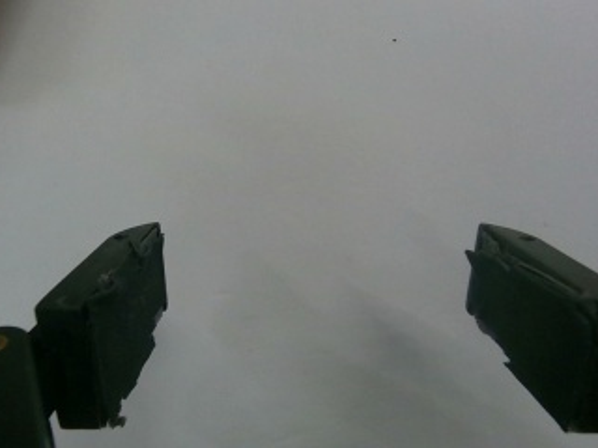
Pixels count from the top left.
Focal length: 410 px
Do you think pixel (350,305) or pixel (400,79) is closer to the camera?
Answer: pixel (350,305)
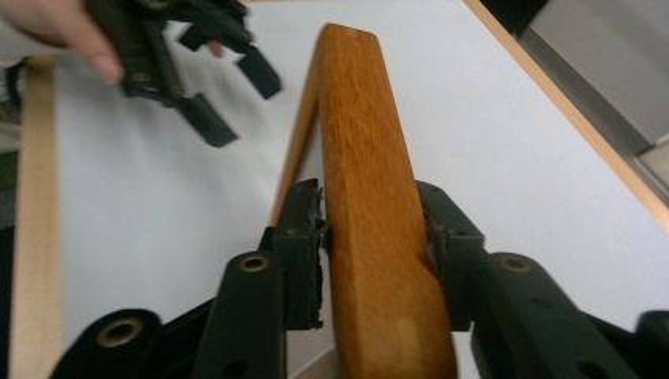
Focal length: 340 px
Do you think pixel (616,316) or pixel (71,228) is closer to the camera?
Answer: pixel (71,228)
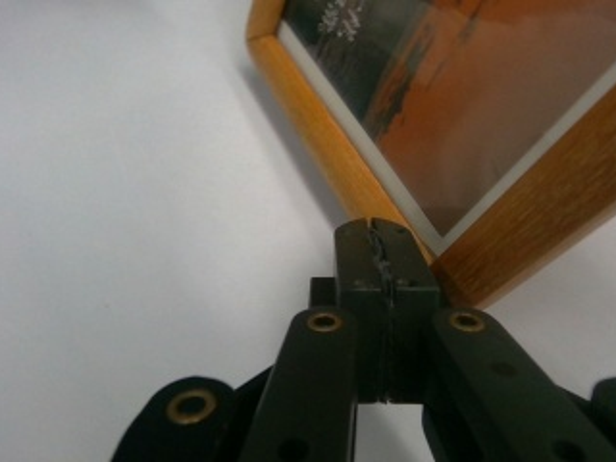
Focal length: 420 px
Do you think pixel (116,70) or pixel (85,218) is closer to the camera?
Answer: pixel (85,218)
